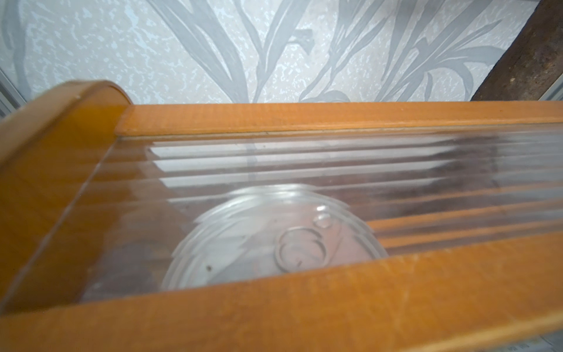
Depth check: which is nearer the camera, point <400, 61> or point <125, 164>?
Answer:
Point <125, 164>
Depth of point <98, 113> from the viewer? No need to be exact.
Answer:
3 inches
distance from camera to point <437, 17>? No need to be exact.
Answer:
15 inches
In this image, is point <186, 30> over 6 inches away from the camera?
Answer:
Yep
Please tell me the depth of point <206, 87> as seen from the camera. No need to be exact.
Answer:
15 inches
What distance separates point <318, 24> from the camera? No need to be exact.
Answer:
14 inches
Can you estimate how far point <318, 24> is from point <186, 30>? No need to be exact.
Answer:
9 inches
